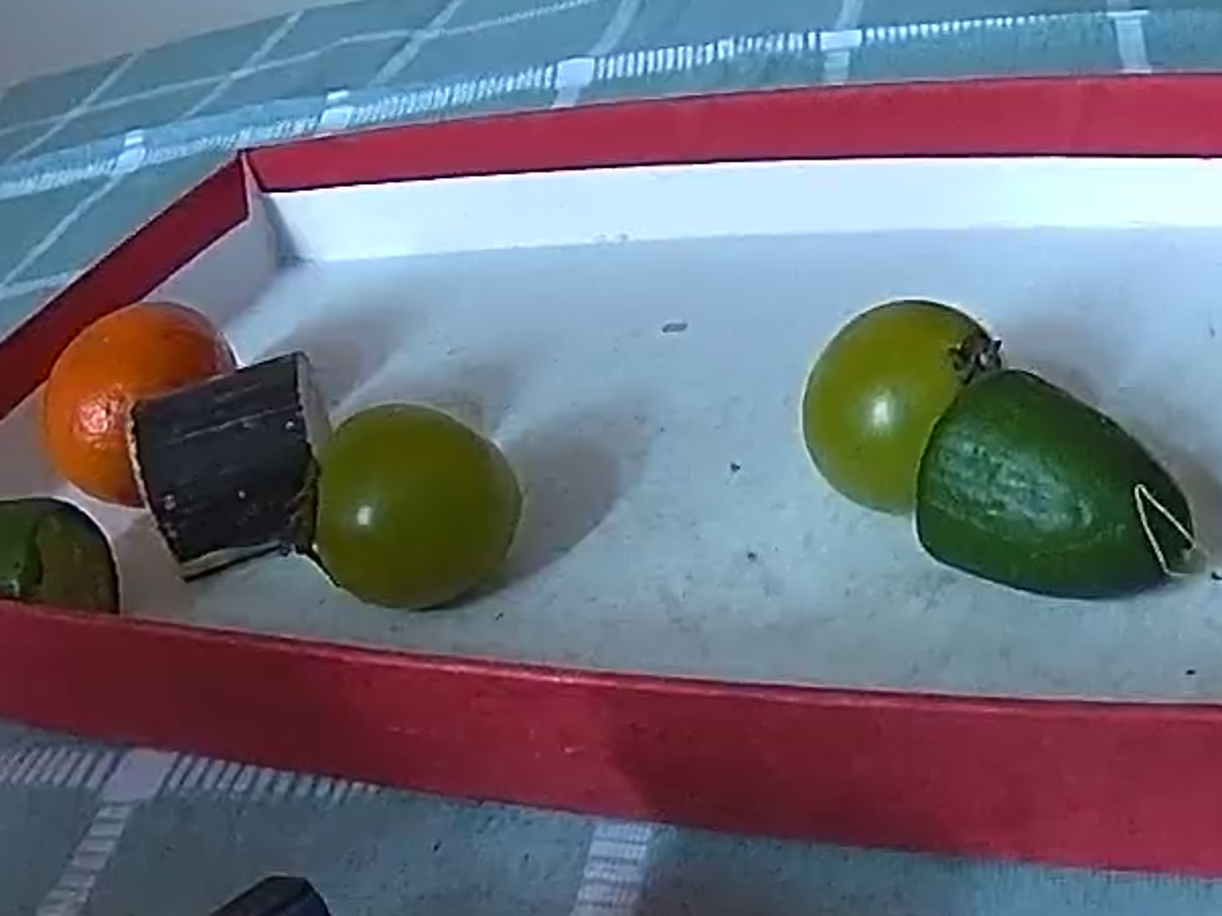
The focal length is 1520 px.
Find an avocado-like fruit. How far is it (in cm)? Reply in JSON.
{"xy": [1036, 495], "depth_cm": 21.4}
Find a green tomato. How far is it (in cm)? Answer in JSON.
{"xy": [900, 359], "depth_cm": 23.4}
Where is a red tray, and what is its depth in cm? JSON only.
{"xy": [698, 623], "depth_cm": 23.7}
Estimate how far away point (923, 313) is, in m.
0.239
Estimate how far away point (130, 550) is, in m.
0.279
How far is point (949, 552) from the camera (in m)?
0.224
